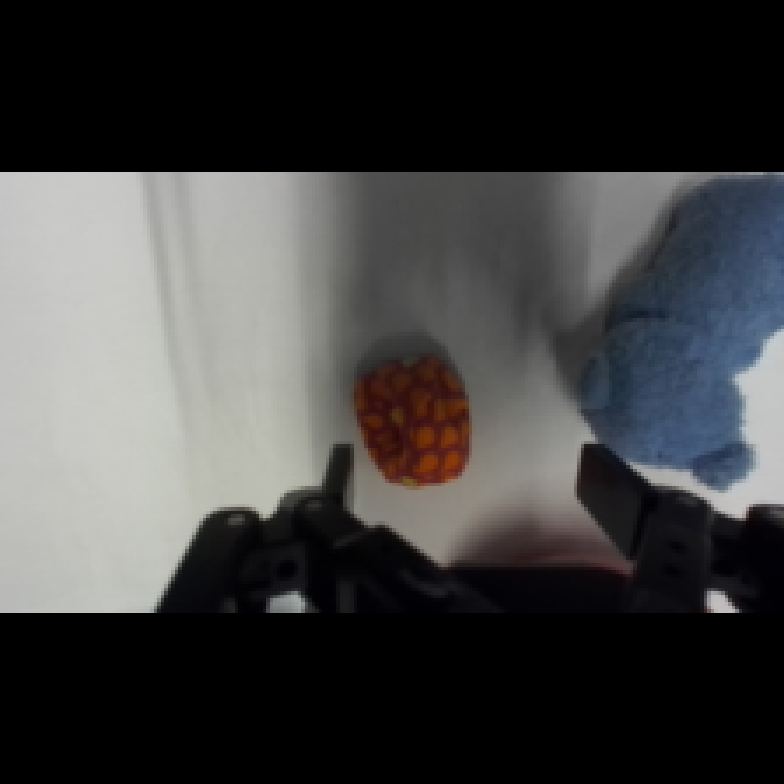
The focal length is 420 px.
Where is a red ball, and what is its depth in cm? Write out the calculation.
Location: (418, 421)
Edge pixels: (403, 362), (426, 486)
Span in the image = √((426 - 403)² + (486 - 362)²) = 126 px
Real span ≈ 6.5 cm
Distance from the camera = focal length · real span / span in the image = 420 · 6.5 / 126 = 21.7 cm
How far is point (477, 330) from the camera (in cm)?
24.8
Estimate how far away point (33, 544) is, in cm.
28.1
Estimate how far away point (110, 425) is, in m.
0.262
